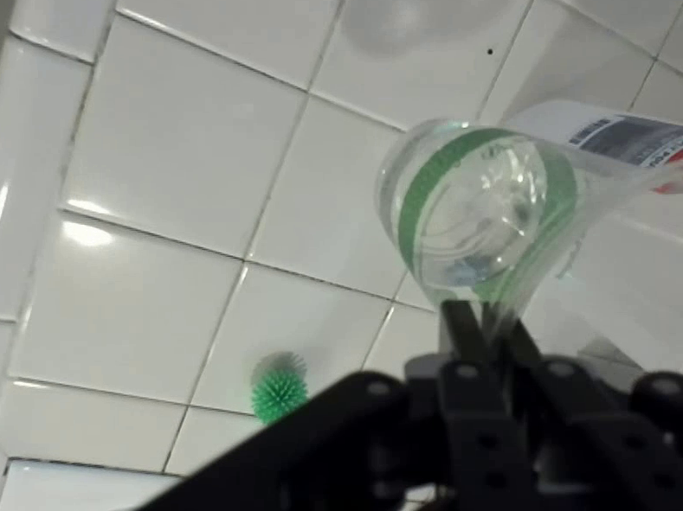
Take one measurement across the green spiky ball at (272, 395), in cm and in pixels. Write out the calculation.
Real size ≈ 3.8 cm
Edge pixels: (252, 408), (301, 378)
Size in pixels = √((301 - 252)² + (408 - 378)²) = 57 px
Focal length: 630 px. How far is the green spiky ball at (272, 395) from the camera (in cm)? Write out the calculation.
Distance from the camera = focal length · real size / size in pixels = 630 · 3.8 / 57 = 42.0 cm
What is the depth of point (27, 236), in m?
0.355
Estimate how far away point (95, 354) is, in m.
0.396
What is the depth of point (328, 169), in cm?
39.6
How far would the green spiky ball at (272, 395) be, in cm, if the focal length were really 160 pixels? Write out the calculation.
Distance from the camera = focal length · real size / size in pixels = 160 · 3.8 / 57 = 10.7 cm
